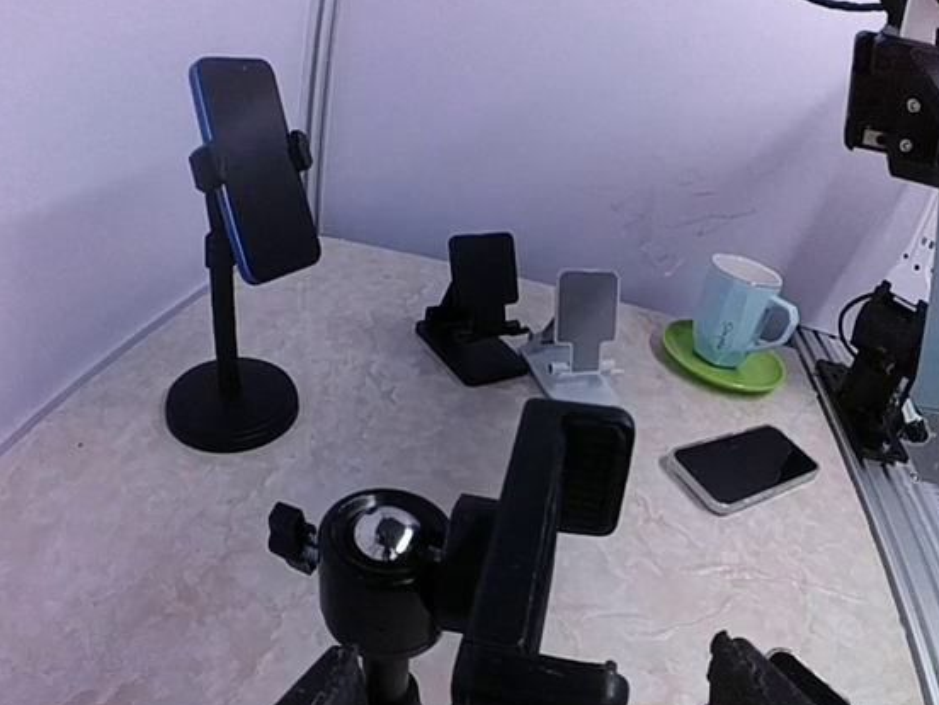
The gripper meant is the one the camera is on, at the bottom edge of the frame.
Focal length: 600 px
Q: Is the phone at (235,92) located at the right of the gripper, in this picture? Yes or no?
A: no
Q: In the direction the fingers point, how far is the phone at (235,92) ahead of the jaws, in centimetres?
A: approximately 29.3 centimetres
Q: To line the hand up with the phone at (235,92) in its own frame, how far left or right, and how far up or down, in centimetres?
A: left: 18.0 centimetres, up: 10.6 centimetres
